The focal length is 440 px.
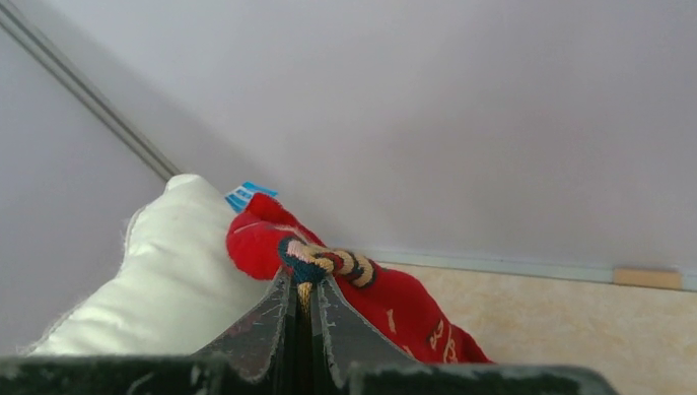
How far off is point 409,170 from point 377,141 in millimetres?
66

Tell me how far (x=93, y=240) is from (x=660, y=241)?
0.912 meters

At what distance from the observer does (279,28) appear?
0.536 m

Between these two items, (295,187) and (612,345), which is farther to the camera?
(295,187)

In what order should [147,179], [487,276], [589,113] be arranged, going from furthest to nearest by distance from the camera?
[147,179] → [487,276] → [589,113]

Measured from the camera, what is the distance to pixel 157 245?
12.61 inches

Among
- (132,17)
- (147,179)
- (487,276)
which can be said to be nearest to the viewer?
(132,17)

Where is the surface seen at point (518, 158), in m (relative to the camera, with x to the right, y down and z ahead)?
(0.213, -0.048, 0.567)

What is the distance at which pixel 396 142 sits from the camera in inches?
24.52

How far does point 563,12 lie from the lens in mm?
412

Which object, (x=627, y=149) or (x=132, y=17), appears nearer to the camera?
(x=627, y=149)

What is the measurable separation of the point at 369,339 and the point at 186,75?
0.671m

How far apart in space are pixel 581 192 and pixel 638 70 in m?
0.185

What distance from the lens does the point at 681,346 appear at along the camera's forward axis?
0.562 metres

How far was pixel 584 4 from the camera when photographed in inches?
15.80

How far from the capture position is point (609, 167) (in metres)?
0.530

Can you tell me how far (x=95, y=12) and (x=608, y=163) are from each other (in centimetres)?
71.5

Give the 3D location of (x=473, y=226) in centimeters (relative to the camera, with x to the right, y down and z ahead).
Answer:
(19.8, 4.7, 71.2)

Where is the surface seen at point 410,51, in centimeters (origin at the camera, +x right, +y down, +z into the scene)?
(6.8, -16.3, 49.9)

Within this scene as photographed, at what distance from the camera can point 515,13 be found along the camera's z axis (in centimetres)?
42.8

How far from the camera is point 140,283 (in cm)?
29.0

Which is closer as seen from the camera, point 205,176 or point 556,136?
point 556,136

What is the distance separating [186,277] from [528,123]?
1.354 ft
